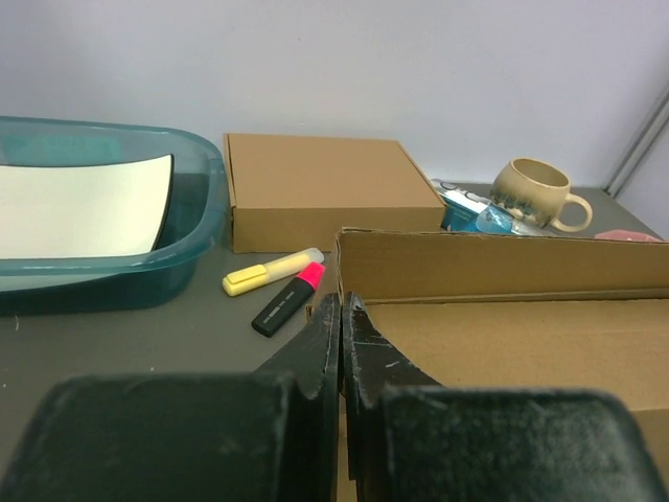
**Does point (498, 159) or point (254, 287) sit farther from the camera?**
I'd go with point (498, 159).

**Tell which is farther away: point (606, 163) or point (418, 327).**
Point (606, 163) is further.

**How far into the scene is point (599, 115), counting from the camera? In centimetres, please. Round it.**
71 centimetres, roughly.

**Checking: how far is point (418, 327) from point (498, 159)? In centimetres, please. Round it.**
62 centimetres or so.

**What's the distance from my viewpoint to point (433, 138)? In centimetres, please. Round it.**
Depth: 67 centimetres.

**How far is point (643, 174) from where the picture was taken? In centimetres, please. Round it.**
Close to 76 centimetres.

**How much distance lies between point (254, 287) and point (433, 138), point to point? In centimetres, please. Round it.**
41 centimetres

